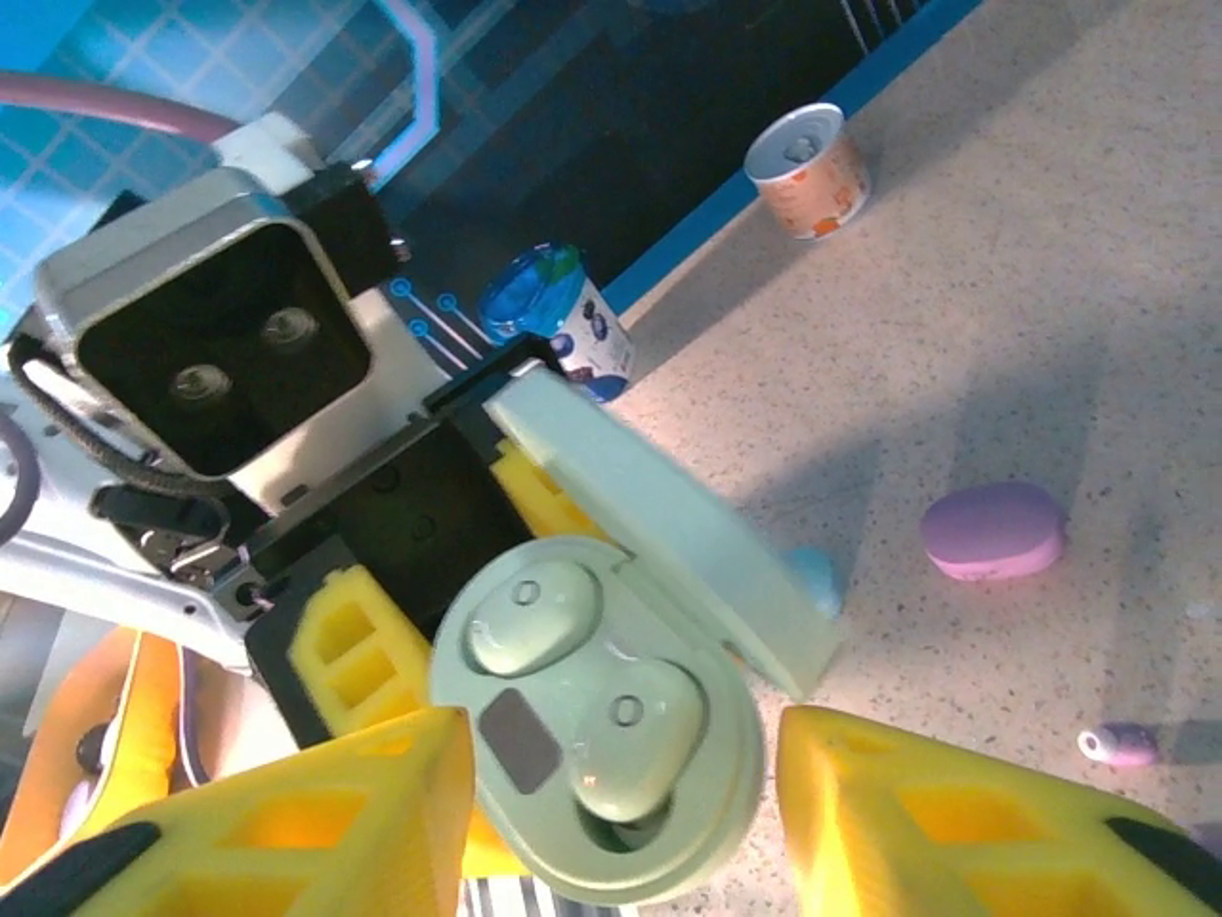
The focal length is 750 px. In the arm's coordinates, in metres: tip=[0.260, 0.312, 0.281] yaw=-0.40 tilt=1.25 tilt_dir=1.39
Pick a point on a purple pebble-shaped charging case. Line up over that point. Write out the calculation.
Purple pebble-shaped charging case: at (995, 530)
Spot straight below the gripper: (634, 749)
Gap right in the image ≈ 0.040 m
Gap up in the image ≈ 0.165 m
Image right, in the arm's axes = (cos(yaw), sin(yaw)) = (cos(-0.40), sin(-0.40)) = (0.921, -0.389)
Image up, in the arm's axes = (-sin(yaw), cos(yaw)) = (0.389, 0.921)
Move = gap right · image right + gap up · image up = 0.040 · (0.921, -0.389) + 0.165 · (0.389, 0.921) = (0.101, 0.136) m
New position = tip + move = (0.260, 0.312) + (0.101, 0.136) = (0.361, 0.448) m
Distance to move = √(0.101² + 0.136²) = 0.169 m
Lined up before the move (within 0.02 m)? 0.169 ≥ 0.02, so no
